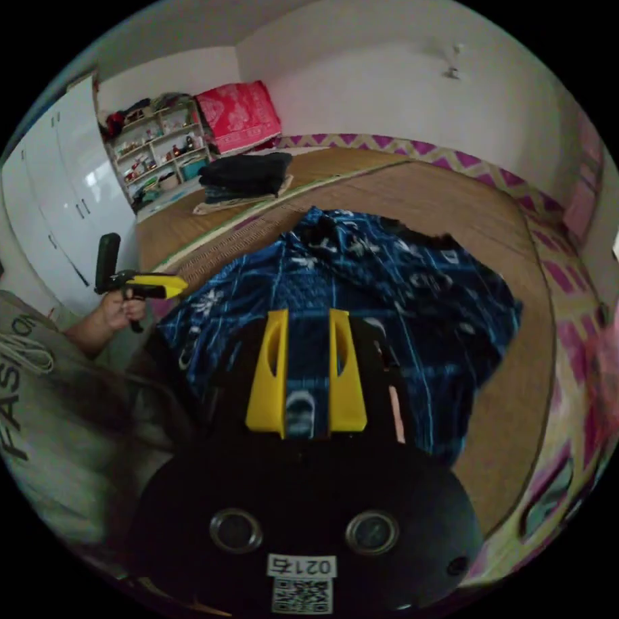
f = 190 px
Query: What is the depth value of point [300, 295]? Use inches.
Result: 15.8 in
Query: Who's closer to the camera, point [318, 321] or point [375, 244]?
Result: Point [318, 321]
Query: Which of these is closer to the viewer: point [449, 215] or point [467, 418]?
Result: Point [467, 418]
